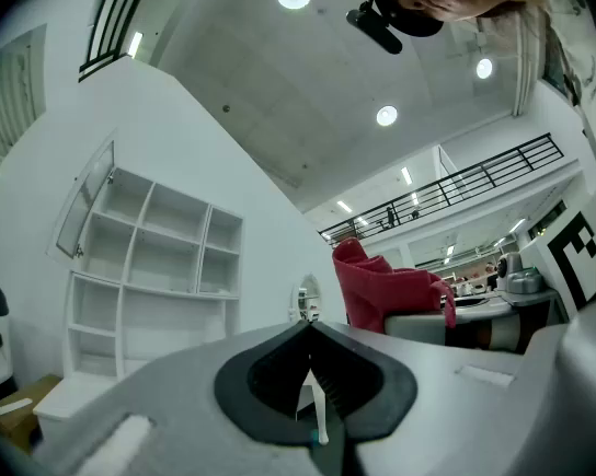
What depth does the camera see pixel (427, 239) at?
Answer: around 3.31 m
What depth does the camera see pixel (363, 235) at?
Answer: around 4.68 m
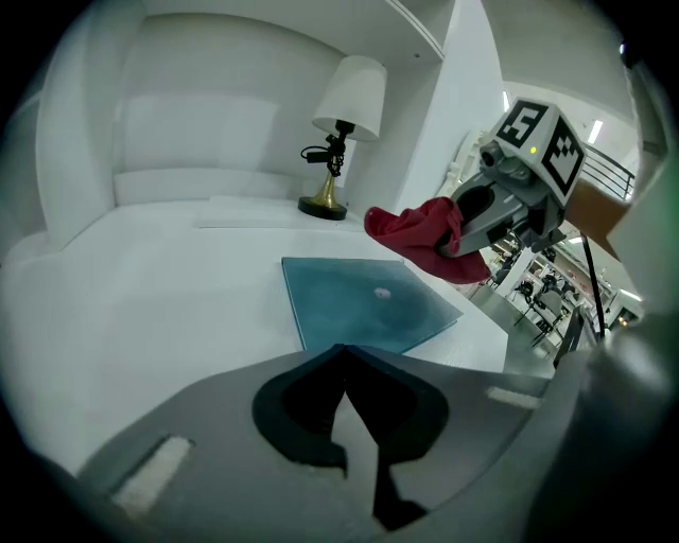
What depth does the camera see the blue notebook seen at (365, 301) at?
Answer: around 0.16 m
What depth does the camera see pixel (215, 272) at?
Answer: around 0.14 m
